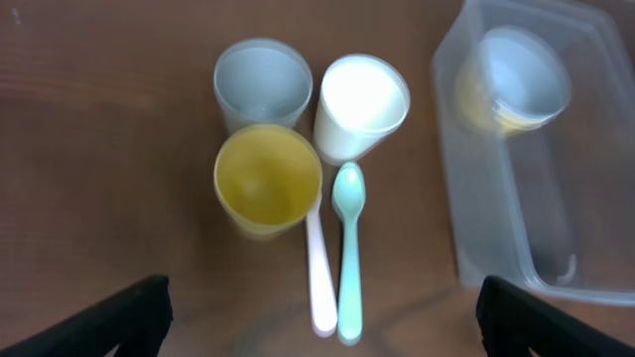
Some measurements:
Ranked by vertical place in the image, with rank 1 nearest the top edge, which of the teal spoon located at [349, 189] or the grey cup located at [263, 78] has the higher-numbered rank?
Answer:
the teal spoon
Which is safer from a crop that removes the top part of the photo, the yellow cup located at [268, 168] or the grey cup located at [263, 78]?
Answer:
the yellow cup
